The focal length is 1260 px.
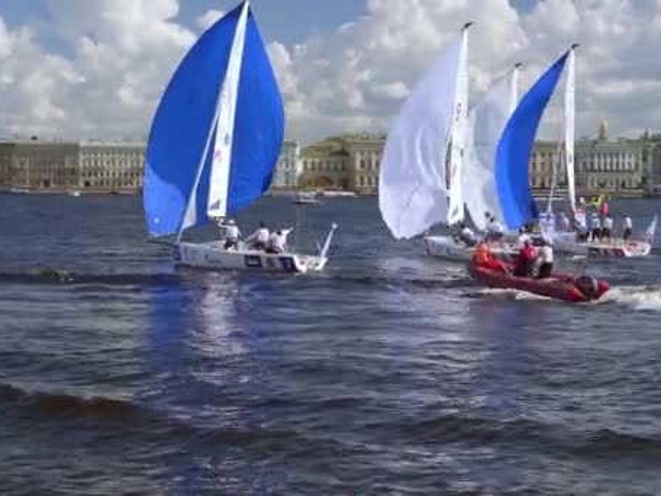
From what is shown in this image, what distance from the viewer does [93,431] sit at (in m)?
12.5

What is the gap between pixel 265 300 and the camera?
76.4 ft

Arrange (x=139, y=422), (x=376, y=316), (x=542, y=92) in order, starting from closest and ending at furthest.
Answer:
(x=139, y=422), (x=376, y=316), (x=542, y=92)

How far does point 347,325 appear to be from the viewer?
20141 millimetres

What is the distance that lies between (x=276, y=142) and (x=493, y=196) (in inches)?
339

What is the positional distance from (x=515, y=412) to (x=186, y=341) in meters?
6.25

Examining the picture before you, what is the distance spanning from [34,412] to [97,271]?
682 inches

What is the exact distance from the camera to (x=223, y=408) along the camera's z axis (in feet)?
44.1

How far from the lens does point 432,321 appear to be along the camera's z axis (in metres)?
20.6

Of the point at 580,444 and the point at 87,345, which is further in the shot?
the point at 87,345

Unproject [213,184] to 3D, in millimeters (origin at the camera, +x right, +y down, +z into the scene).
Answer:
(-2709, -1464, 29172)

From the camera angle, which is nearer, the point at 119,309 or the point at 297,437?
the point at 297,437

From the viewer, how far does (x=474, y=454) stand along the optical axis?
11719 mm

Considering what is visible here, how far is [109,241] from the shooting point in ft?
152

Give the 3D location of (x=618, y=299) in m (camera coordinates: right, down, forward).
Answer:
(5.25, 0.94, 22.94)

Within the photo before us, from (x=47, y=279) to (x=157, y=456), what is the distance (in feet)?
56.4

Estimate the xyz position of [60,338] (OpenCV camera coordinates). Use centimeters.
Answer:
(-395, 132, 1836)

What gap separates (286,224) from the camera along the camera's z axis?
7650 cm

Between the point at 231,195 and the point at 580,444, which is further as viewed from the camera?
the point at 231,195

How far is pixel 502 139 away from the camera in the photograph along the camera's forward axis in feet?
116

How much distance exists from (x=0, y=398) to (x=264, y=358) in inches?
150

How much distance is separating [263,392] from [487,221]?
21901mm

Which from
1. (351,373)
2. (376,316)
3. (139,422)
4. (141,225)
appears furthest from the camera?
(141,225)
